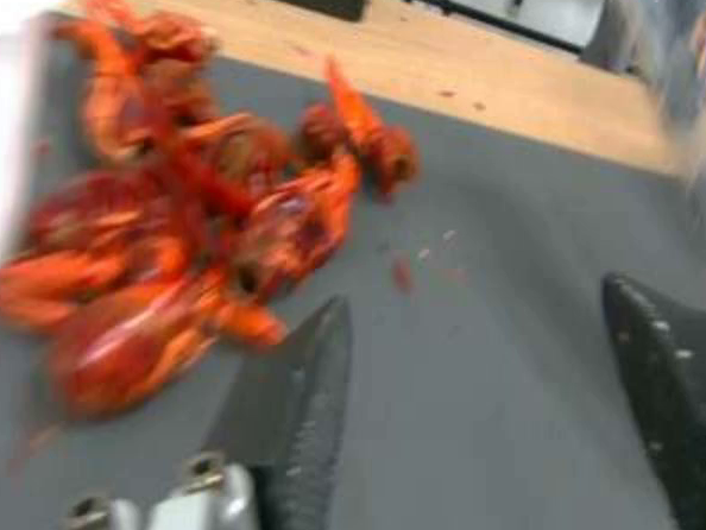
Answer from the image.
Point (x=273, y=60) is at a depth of 44.5 cm.
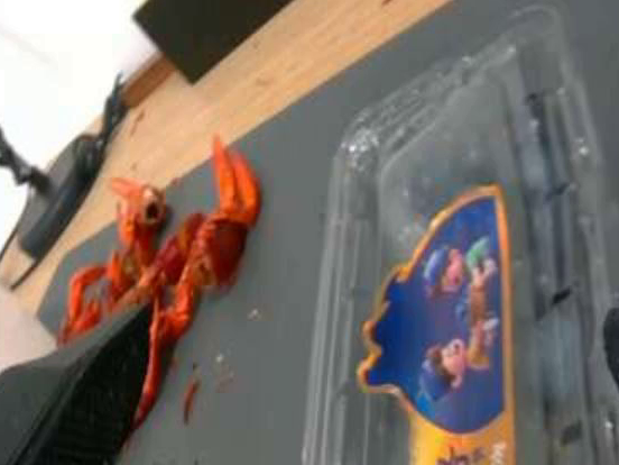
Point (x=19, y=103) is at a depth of 87.2 cm.
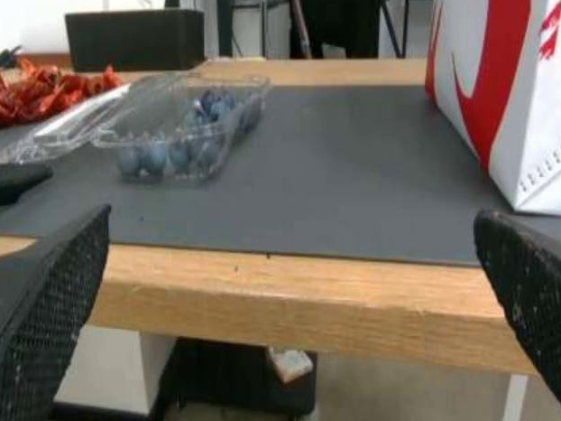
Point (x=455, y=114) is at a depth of 38.0 cm.
